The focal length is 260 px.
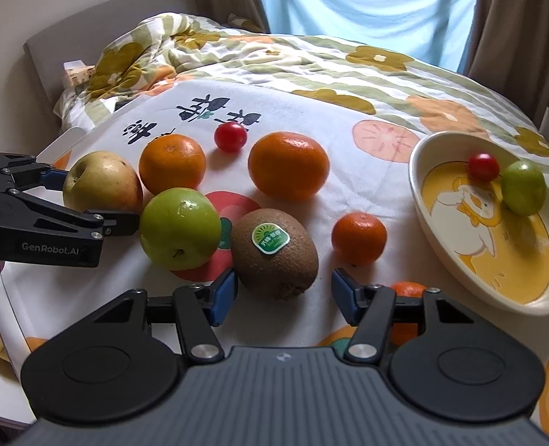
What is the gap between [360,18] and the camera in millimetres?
1098

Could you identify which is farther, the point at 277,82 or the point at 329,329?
the point at 277,82

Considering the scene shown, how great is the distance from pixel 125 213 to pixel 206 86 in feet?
0.918

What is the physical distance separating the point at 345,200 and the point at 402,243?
5.8cm

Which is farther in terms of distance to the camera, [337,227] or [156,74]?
[156,74]

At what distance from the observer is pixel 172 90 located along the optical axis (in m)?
0.363

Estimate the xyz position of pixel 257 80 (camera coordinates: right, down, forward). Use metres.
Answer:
(-0.059, -0.470, 0.800)

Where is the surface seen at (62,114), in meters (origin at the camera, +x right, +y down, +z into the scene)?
(-0.865, -0.423, 0.764)

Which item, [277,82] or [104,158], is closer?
[104,158]

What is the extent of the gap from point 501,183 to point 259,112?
0.917ft

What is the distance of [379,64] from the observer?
86.1 cm

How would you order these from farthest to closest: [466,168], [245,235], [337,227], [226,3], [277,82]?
[226,3], [277,82], [466,168], [337,227], [245,235]

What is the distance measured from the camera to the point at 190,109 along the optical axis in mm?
319

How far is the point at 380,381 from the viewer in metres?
0.047

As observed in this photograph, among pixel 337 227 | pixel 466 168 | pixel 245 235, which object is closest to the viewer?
pixel 245 235

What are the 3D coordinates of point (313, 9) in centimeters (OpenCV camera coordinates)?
(21.5, -122.2, 117.3)

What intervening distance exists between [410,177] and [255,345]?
154mm

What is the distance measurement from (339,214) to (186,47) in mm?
1129

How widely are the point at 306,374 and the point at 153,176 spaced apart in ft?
0.609

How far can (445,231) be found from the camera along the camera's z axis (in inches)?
7.03

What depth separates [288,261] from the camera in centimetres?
14.0

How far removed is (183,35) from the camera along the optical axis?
996 mm

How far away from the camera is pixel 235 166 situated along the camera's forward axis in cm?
24.2
